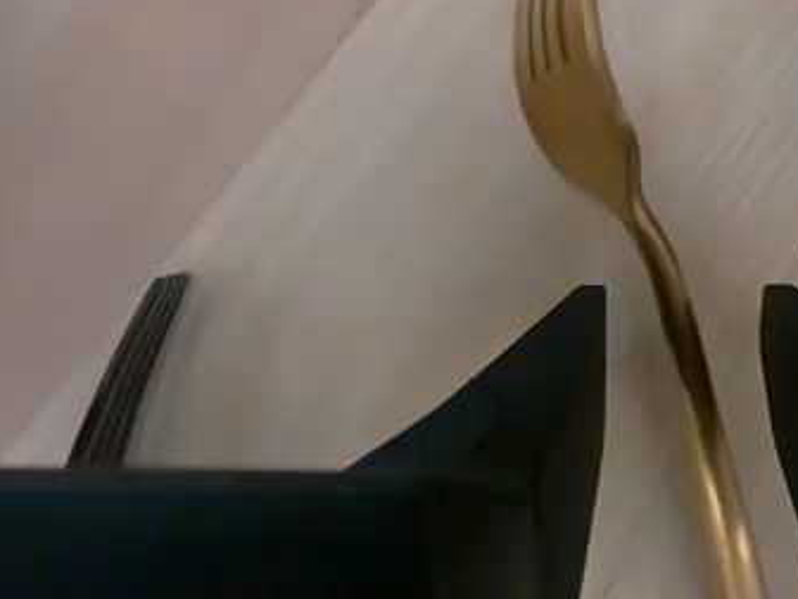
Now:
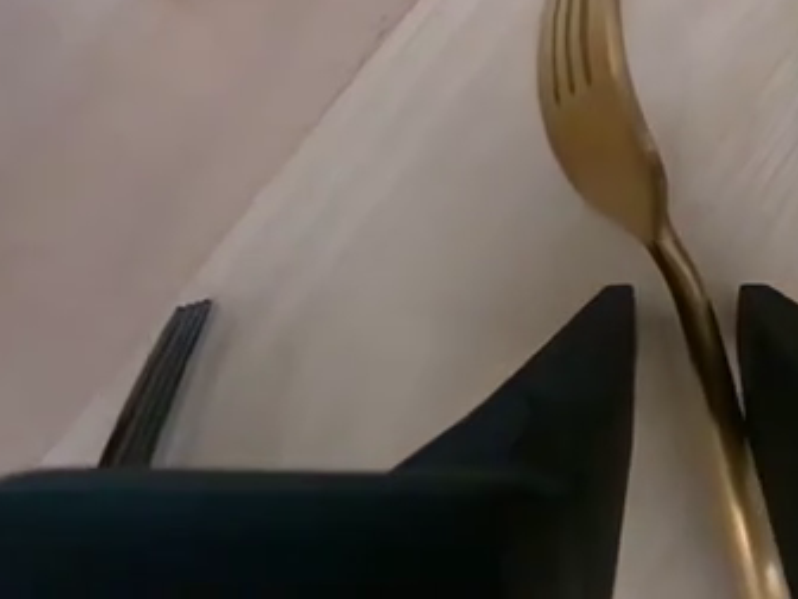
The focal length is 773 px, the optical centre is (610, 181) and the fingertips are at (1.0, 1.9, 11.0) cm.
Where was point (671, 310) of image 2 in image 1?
[645, 284]
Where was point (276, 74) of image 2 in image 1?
[254, 52]
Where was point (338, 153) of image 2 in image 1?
[316, 130]
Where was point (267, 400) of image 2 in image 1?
[243, 374]
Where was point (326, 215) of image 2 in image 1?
[304, 191]
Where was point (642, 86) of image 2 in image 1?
[616, 64]
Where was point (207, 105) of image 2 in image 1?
[186, 82]
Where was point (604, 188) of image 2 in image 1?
[580, 164]
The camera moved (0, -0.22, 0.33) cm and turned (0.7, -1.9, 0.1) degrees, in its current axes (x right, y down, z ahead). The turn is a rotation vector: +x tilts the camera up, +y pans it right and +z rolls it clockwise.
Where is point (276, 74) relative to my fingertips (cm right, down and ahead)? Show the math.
Same point in image 1: (254, 52)
Lens distortion: small, but there's too little parallax to triangulate reliably
Estimated depth ≈ 10.5 cm
Right of the camera = (x - centre x) · depth / focal length = (276 - 610) · 10.5 / 773 = -4.5 cm
Down from the camera = (y - centre y) · depth / focal length = (74 - 181) · 10.5 / 773 = -1.5 cm
Offset = (right, down, depth) - fingertips = (-4.5, -1.5, 10.5) - (1.0, 1.9, 11.0) = (-5.5, -3.4, -0.5) cm
Would closing now pinch that exact spot? no
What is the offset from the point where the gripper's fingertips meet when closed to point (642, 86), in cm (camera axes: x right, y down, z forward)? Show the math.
Same point in image 1: (616, 64)
Lens distortion: small, but there's too little parallax to triangulate reliably
Estimated depth ≈ 10.9 cm
Right of the camera = (x - centre x) · depth / focal length = (642 - 610) · 10.9 / 773 = 0.5 cm
Down from the camera = (y - centre y) · depth / focal length = (86 - 181) · 10.9 / 773 = -1.3 cm
Offset = (right, down, depth) - fingertips = (0.5, -1.3, 10.9) - (1.0, 1.9, 11.0) = (-0.5, -3.2, -0.1) cm
Would closing now pinch that exact spot? no
